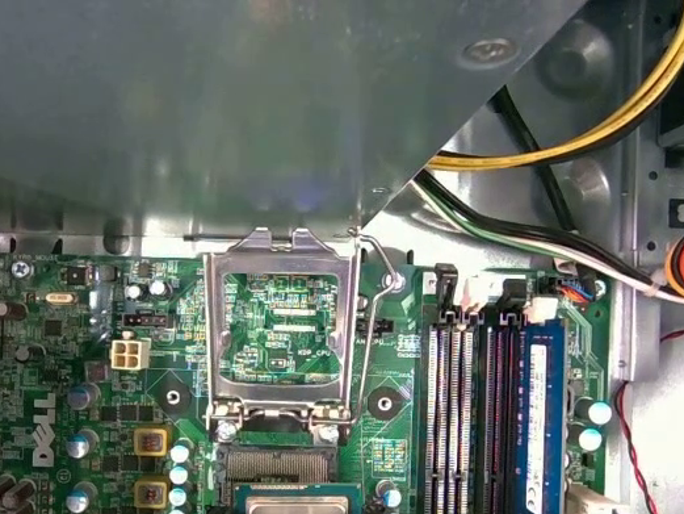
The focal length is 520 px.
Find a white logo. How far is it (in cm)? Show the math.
Position in the image: (45, 434)
Opposite edges: (43, 400), (43, 466)
Apparent size = 466 - 400 = 66 px
True size ≈ 2.3 cm
Distance from the camera = focal length × true size / apparent size = 520 × 2.3 / 66 = 18.1 cm
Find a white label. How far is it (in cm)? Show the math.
Position in the image: (534, 492)
Opposite edges: (534, 513), (539, 346)
Apparent size = √((539 - 534)² + (513 - 346)²) = 167 px
True size ≈ 5.3 cm
Distance from the camera = focal length × true size / apparent size = 520 × 5.3 / 167 = 16.5 cm
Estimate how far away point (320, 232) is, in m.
0.173
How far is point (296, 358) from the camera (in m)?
0.184
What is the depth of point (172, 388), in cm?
18.5
